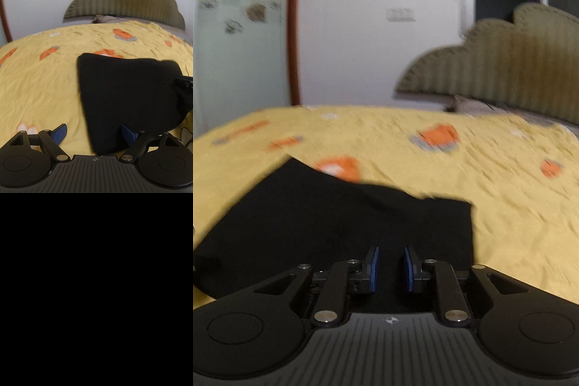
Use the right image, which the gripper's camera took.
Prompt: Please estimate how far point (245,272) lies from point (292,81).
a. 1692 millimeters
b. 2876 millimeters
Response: a

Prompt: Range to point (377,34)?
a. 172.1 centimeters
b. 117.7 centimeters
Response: b

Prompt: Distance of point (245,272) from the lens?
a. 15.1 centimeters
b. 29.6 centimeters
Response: a

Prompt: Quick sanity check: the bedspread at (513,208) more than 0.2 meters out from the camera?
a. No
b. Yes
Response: b

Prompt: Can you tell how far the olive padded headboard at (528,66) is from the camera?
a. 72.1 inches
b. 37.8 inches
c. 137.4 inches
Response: b

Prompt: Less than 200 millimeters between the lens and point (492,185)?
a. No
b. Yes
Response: a

